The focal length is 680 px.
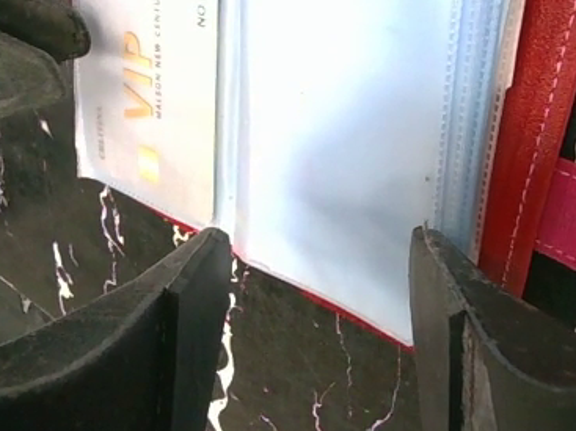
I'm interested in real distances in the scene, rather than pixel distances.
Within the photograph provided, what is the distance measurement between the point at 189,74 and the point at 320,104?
0.045 metres

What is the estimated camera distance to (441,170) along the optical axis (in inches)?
5.50

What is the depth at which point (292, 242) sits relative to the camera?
17.9 cm

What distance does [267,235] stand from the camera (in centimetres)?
18.4

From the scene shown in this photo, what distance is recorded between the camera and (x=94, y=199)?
10.06 inches

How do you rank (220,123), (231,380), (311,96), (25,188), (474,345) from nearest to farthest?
(474,345) → (311,96) → (220,123) → (231,380) → (25,188)

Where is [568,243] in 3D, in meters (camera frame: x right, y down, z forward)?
(0.056, 0.006, 0.132)

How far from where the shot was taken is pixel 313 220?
0.559 ft

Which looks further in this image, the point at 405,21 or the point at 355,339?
the point at 355,339

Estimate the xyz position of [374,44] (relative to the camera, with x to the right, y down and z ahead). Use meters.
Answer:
(0.018, -0.036, 0.139)

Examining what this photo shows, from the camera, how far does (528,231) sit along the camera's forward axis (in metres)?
0.136

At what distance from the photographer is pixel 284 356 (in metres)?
0.214

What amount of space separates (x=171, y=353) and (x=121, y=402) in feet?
0.069

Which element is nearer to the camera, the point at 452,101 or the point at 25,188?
the point at 452,101

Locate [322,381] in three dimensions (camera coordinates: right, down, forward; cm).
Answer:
(1.1, 4.9, 20.5)

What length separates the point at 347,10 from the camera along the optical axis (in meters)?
0.141

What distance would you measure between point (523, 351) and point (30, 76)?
0.470 ft

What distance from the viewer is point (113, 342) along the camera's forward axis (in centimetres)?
8.6

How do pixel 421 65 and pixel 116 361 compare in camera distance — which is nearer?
pixel 116 361

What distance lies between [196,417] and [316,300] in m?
0.077

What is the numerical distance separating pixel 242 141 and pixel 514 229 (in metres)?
0.074

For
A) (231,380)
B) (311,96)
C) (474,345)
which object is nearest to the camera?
(474,345)

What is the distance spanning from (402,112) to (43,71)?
93 millimetres
